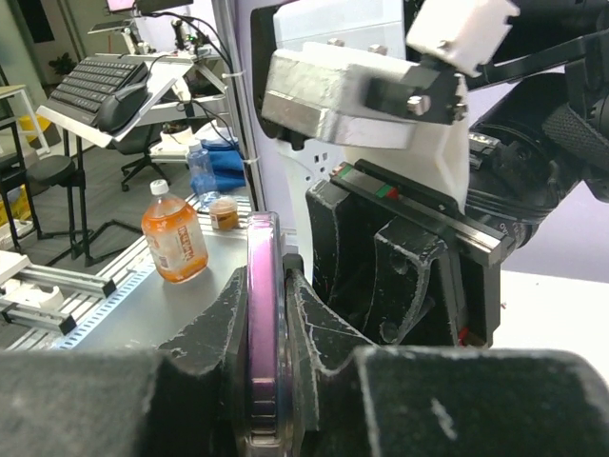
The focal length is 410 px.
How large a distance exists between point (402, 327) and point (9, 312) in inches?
33.07

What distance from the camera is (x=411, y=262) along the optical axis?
142 mm

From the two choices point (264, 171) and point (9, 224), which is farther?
point (9, 224)

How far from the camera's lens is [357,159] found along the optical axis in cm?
18.2

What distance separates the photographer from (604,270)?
73.8 cm

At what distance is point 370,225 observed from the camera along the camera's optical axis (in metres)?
0.17

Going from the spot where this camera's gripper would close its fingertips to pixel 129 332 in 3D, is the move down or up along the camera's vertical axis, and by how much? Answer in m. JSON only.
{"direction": "down", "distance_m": 0.164}

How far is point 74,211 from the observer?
8.292 feet

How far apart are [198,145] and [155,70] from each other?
12.55 inches

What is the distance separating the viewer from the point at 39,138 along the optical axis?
3941mm

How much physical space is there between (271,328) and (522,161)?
14.1cm

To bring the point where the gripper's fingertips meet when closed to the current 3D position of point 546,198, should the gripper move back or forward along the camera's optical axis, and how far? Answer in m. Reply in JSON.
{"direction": "forward", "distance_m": 0.038}

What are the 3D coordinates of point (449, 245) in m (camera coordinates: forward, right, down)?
(0.143, 0.049, 0.006)

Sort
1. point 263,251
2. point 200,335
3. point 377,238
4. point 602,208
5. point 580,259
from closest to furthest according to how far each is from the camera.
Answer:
point 200,335 < point 263,251 < point 377,238 < point 602,208 < point 580,259

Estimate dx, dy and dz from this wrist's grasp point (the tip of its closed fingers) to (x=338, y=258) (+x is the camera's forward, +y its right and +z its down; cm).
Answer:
(2.7, 2.7, -0.5)

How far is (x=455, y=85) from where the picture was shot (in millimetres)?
120

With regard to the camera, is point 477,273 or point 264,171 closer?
point 477,273

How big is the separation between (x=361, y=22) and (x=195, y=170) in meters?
0.81

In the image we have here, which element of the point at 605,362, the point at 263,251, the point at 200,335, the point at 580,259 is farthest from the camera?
the point at 580,259

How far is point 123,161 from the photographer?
368.0cm

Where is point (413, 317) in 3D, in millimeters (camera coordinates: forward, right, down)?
(155, 40, 33)

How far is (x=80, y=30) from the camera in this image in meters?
4.91

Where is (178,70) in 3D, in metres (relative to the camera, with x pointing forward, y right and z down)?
(0.639, -0.201, -0.250)

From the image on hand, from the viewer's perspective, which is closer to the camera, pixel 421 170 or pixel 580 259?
pixel 421 170

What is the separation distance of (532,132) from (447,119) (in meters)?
0.09

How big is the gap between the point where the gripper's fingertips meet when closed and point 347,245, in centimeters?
4.1

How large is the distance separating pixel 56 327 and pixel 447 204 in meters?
0.76
